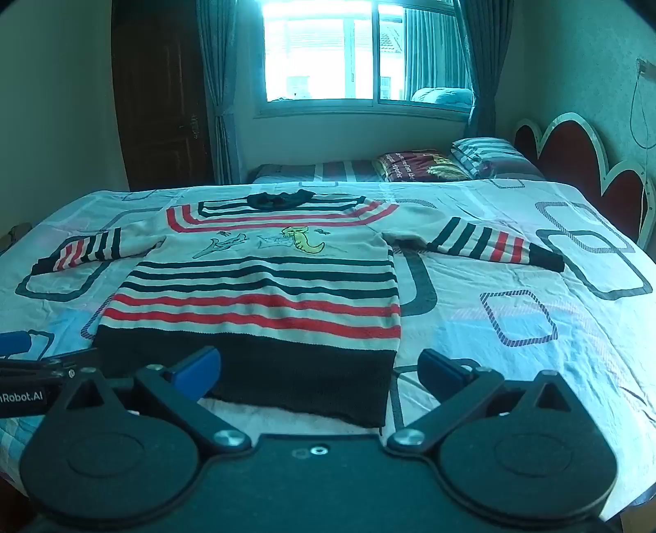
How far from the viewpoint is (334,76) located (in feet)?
6.169

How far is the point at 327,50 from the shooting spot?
1749 millimetres

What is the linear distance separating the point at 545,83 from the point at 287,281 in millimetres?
2354

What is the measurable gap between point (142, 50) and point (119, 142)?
769mm

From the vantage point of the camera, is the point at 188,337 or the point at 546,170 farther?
the point at 546,170

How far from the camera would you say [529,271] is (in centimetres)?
43.8

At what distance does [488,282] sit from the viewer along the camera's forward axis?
0.423 meters

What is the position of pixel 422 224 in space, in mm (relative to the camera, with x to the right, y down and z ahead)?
(202, -112, 582)

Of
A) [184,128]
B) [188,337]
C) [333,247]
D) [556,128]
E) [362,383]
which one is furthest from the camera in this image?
[184,128]

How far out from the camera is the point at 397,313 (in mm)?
367

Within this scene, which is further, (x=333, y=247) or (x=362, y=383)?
(x=333, y=247)

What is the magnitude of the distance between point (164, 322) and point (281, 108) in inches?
78.19

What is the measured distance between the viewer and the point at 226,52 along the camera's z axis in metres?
1.501

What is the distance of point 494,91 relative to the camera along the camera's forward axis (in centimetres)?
167.6

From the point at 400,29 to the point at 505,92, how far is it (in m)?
1.477

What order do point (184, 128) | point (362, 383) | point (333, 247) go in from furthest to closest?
point (184, 128) > point (333, 247) > point (362, 383)

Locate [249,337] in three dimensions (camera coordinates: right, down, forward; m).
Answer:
(-0.084, 0.065, 0.341)

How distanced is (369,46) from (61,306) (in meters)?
2.315

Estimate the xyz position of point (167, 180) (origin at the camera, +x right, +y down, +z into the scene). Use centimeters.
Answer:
(-122.0, -78.6, 208.8)

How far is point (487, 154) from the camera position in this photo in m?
1.535

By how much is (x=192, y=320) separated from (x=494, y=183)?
2.841 ft

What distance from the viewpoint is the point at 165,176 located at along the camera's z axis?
2.065 meters
